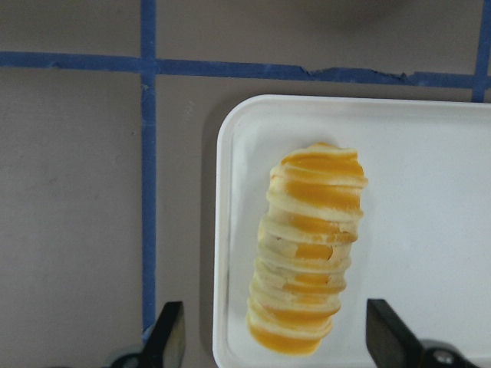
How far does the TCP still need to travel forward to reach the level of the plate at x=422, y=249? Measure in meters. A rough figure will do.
Roughly 0.12 m ahead of the tips.
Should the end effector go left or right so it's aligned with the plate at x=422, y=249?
Right for the plate at x=422, y=249.
